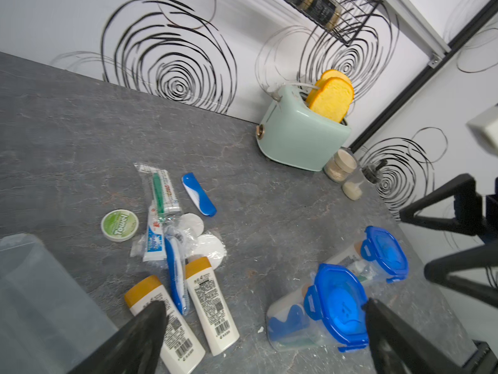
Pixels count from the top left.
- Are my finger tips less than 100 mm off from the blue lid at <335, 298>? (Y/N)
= N.
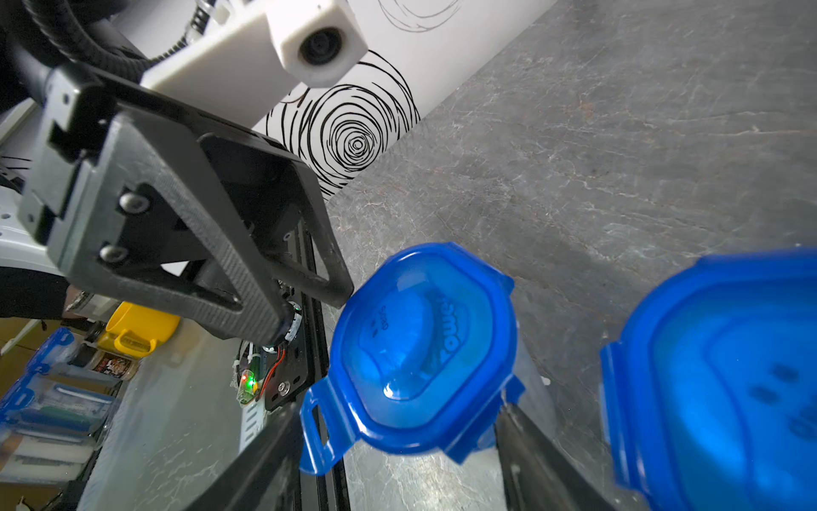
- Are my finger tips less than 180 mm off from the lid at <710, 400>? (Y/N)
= Y.
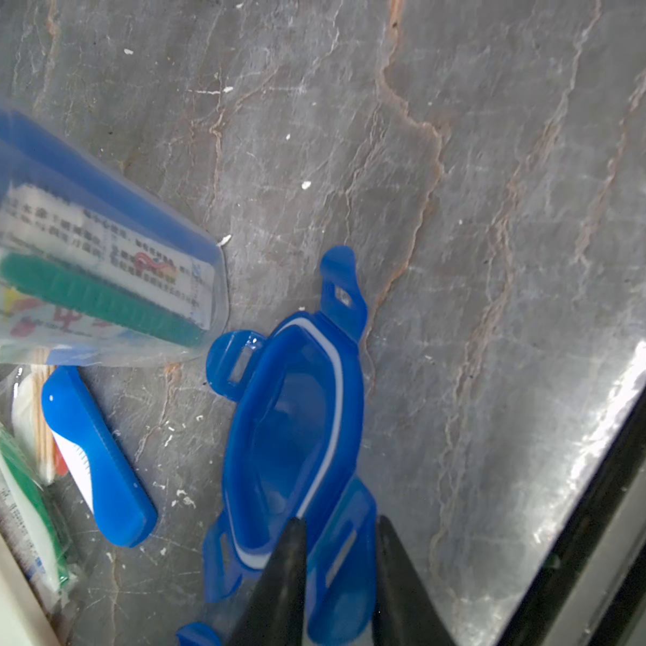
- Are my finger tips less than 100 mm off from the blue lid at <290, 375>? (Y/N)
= Y.
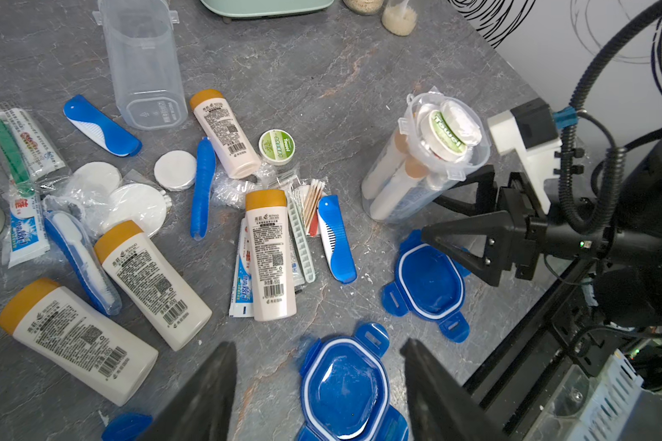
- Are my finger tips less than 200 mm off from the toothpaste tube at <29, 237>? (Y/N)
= N.
